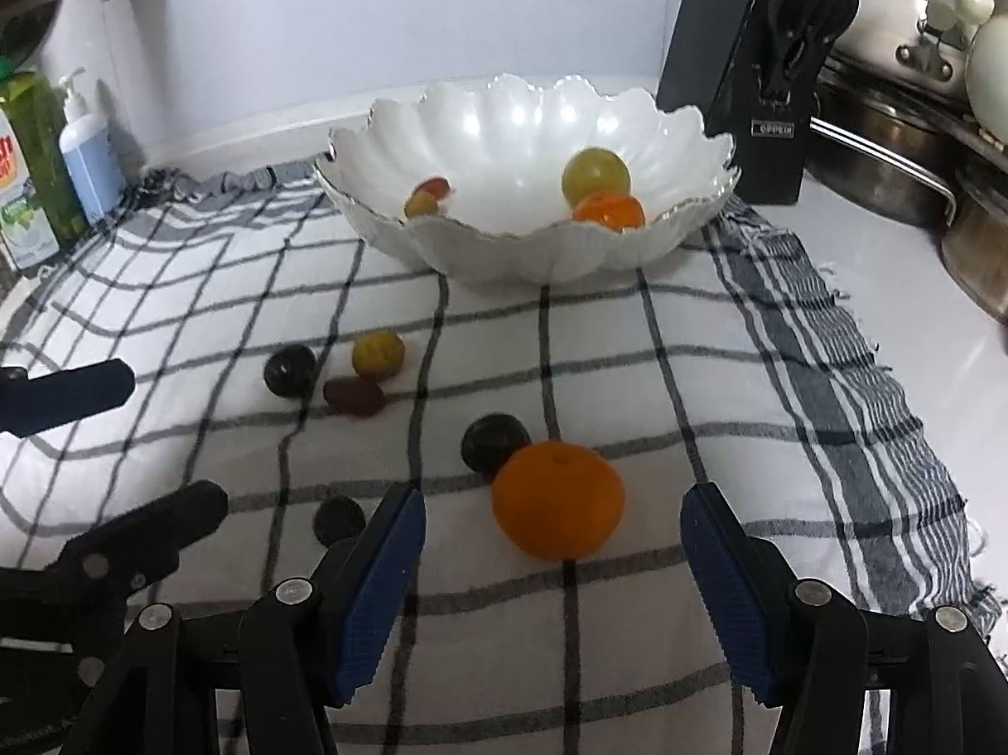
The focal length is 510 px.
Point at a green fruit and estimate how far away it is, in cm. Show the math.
Location: (593, 170)
Edges: (561, 183), (625, 166)
Size in the image = sqrt((625 - 561)^2 + (183 - 166)^2) = 66 px
Real size ≈ 4.6 cm
Distance from the camera = focal length * real size / size in the image = 510 * 4.6 / 66 = 35.5 cm
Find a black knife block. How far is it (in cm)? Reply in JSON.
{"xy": [749, 47], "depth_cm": 30.4}
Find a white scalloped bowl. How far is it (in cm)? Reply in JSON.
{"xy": [501, 141], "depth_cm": 41.7}
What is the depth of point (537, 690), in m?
0.147
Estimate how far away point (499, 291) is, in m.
0.299
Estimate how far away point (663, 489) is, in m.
0.206
